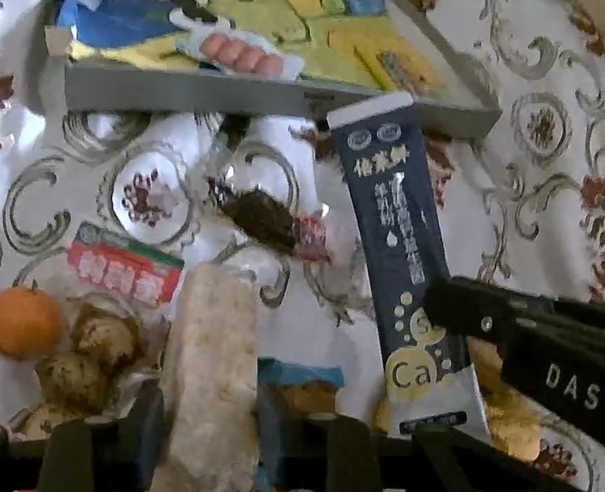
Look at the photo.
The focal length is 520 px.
> Pixel (294, 156) vs pixel (425, 415), which is nearer the lens?
Pixel (425, 415).
> Checking: how far is pixel (201, 163) from my camera right now?
About 12.5 inches.
> Work out which of pixel (528, 452) and pixel (463, 226) is closer to the camera.
Pixel (528, 452).
